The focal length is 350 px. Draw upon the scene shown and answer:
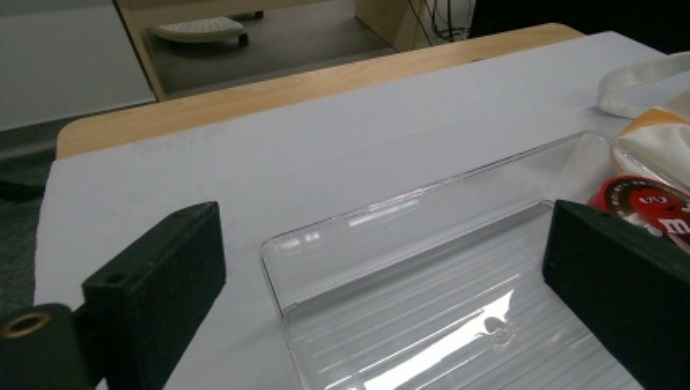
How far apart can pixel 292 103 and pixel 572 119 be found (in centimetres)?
32.8

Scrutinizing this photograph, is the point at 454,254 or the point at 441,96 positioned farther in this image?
the point at 441,96

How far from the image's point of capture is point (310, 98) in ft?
1.46

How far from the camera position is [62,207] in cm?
29.0

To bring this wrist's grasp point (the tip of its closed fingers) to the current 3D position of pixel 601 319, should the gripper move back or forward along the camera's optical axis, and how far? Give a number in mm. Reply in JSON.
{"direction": "back", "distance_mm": 31}

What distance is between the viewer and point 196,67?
1.60 meters

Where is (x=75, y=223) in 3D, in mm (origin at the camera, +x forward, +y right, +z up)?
(280, -216, -23)

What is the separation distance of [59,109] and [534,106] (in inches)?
56.78

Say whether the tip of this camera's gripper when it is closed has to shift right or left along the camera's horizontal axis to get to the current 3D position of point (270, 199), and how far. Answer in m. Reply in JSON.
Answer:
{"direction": "left", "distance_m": 0.074}

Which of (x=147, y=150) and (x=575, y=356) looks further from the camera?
(x=147, y=150)

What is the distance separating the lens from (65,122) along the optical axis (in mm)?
1227

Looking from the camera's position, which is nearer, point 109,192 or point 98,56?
point 109,192

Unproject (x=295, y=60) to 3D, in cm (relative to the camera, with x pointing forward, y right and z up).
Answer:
(166.7, -23.8, 63.5)

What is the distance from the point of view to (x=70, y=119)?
1227mm

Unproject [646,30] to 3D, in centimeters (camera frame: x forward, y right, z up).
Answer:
(91.1, 78.1, 42.8)

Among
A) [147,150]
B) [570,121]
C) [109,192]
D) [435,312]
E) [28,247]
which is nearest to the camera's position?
[435,312]

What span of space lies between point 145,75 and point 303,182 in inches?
48.32

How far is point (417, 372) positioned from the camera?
21.3 cm

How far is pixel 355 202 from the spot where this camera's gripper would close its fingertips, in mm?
191

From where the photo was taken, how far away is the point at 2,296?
86.7 centimetres

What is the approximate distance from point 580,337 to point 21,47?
4.836 ft

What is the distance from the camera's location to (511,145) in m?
0.37

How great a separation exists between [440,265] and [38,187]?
51.05 inches

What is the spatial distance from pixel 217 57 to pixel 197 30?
0.477 ft

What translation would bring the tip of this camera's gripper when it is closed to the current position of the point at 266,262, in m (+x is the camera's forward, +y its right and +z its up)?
(0.065, -0.050, -0.027)

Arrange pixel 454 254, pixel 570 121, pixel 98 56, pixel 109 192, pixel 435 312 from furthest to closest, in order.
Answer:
pixel 98 56 → pixel 570 121 → pixel 109 192 → pixel 454 254 → pixel 435 312

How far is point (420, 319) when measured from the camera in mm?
236
